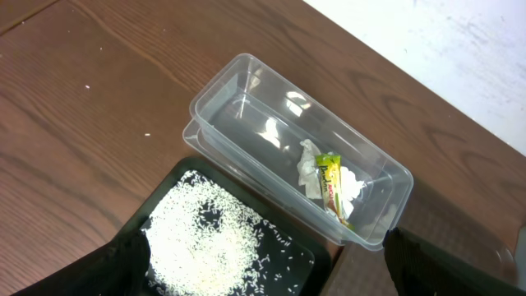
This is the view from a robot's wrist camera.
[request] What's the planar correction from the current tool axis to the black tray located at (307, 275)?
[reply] It's 2.6 in right and 11.1 in down in the gripper's frame.
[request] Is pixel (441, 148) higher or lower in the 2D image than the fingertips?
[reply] Pixel (441, 148) is higher in the 2D image.
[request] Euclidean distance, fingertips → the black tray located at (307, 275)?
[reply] 14.1 in from the fingertips.
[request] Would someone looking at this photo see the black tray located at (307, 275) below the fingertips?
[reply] Yes.
